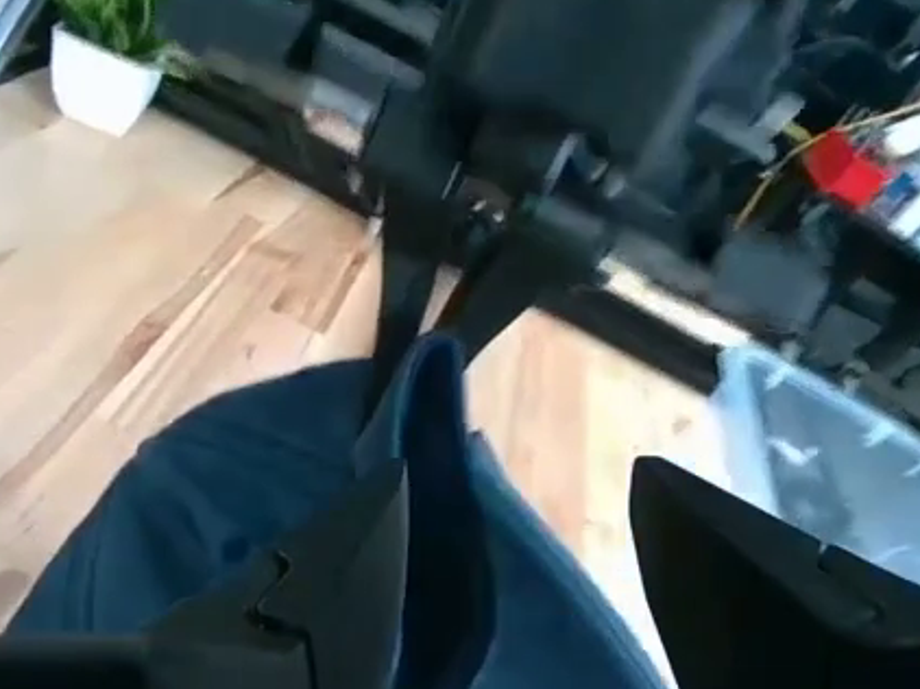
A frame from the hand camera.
How far off is the hat @ (x=223, y=482) from the hand's fingertips?
Roughly 0.146 m.
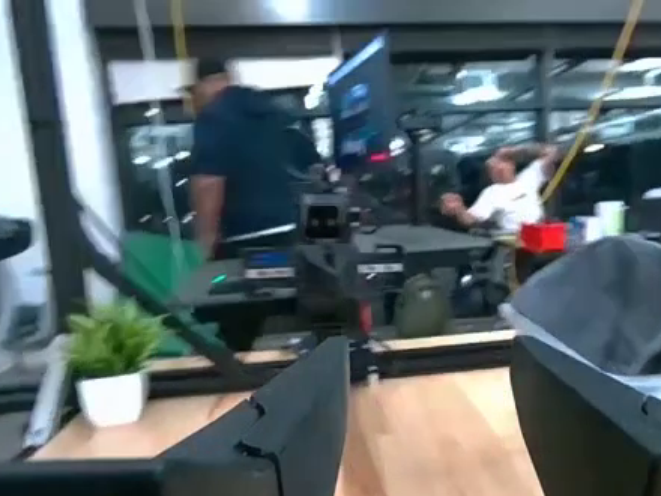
How far off is the grey cap @ (x=621, y=301) from the hand's fingertips?
Roughly 0.426 m.
